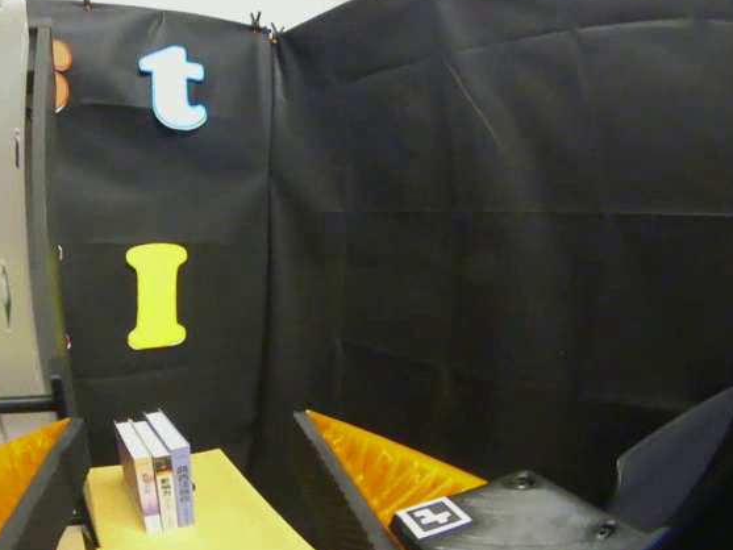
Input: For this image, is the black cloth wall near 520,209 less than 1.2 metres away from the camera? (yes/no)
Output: Yes
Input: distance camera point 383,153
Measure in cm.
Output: I'd say 96.1 centimetres.
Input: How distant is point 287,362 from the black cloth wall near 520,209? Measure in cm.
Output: It's about 81.1 centimetres.
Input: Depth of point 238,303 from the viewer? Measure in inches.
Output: 47.2 inches, roughly.
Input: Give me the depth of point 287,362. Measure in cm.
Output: Its depth is about 123.7 centimetres.
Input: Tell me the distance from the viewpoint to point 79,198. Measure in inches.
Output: About 32.6 inches.
